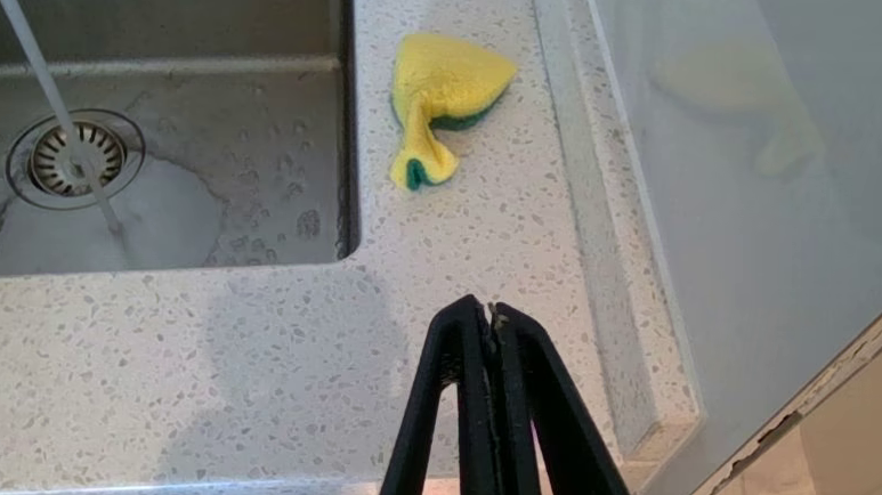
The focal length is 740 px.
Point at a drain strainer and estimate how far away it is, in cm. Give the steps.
Position in the image: (46, 175)
Edge pixels: (8, 177), (143, 142)
Size in the image = sqrt((143 - 8)^2 + (177 - 142)^2) = 139 px
Actual size ≈ 11.7 cm
Depth = focal length * actual size / size in the image = 740 * 11.7 / 139 = 62.3 cm
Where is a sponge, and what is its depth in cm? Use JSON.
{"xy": [452, 75], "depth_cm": 36.4}
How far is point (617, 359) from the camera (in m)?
0.30
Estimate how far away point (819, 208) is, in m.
0.20
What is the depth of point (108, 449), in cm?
29.3
